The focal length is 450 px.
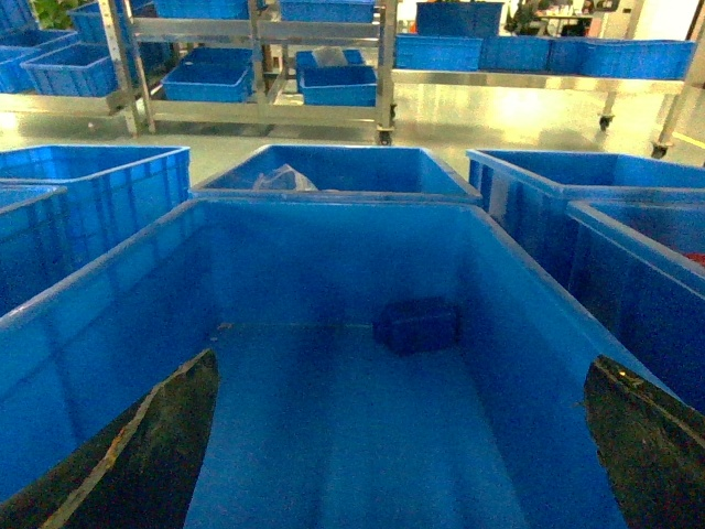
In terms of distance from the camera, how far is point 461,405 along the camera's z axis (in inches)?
16.51

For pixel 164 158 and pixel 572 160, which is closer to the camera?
pixel 164 158

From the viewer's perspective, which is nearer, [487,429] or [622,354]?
[622,354]

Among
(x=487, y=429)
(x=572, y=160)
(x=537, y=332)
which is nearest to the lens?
(x=537, y=332)

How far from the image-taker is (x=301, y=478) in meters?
0.349

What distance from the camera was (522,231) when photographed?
66.1cm

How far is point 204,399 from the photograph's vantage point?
0.308ft

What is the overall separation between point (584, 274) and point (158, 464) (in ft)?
1.640

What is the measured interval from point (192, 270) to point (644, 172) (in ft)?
2.831

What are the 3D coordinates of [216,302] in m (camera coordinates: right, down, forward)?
(-0.175, 0.035, 0.530)

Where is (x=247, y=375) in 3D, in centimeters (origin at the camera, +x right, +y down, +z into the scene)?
(-12.0, 10.7, 46.1)

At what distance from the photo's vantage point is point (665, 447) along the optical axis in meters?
0.075

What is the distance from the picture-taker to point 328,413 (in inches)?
16.21

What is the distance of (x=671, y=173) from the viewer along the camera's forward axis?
79.9 centimetres

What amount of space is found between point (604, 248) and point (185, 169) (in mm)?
812

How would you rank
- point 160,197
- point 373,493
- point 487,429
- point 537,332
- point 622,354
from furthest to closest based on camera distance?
point 160,197 > point 487,429 > point 373,493 > point 537,332 > point 622,354

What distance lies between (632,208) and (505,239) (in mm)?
232

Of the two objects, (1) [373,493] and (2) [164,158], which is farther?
(2) [164,158]

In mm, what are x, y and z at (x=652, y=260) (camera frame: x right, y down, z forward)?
(234, -10, 355)

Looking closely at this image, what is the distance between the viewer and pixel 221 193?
50.7 centimetres

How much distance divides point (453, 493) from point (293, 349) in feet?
0.768

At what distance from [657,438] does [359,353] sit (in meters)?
0.423

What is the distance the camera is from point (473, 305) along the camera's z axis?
1.471 ft
